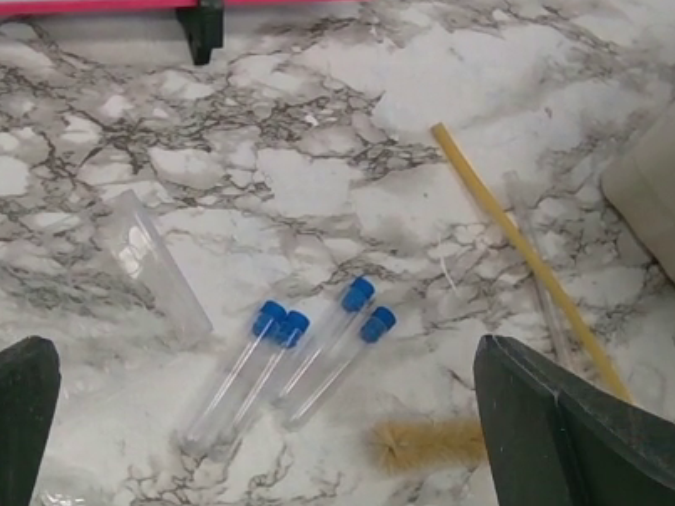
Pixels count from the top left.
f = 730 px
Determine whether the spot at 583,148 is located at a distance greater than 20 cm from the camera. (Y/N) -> Y
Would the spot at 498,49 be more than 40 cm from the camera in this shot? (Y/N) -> Y
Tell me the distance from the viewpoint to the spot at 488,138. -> around 47.8 cm
